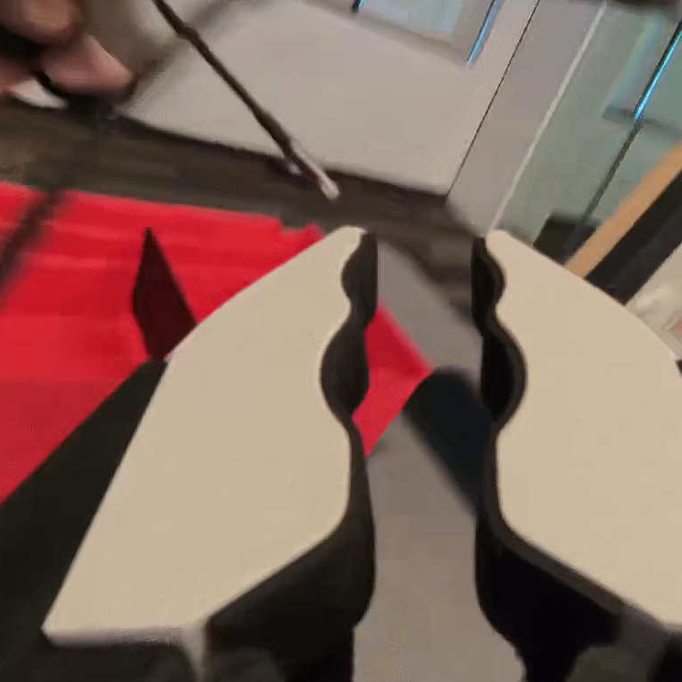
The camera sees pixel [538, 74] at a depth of 3.36 m.
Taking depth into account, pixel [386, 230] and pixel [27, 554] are 3.16 m apart.
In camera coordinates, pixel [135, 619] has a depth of 0.07 m.
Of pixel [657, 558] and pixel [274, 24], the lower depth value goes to pixel [657, 558].
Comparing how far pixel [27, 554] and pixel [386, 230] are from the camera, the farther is pixel [386, 230].
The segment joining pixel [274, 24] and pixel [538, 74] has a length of 1.33 m.
